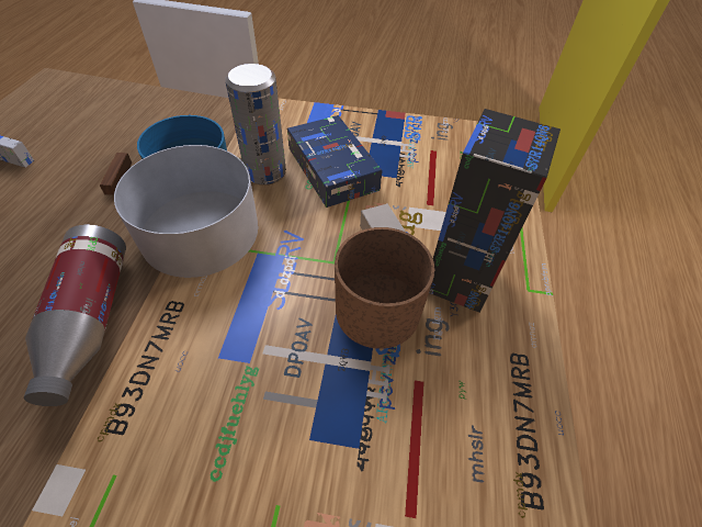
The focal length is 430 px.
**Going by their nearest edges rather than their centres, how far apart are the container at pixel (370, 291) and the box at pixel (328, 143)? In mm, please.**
112

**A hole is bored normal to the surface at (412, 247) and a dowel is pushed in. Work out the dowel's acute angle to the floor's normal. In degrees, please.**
89

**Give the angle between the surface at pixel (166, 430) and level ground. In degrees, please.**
0

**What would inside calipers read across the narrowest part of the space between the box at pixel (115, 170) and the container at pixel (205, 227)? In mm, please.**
60

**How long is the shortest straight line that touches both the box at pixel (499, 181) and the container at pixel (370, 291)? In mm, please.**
11

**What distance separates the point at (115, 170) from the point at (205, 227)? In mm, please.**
213

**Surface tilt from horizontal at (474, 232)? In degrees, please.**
90

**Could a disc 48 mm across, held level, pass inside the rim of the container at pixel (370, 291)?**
Yes.

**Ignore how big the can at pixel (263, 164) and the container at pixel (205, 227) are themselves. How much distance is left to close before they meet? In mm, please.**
27

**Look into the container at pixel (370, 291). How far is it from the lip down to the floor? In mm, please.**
68

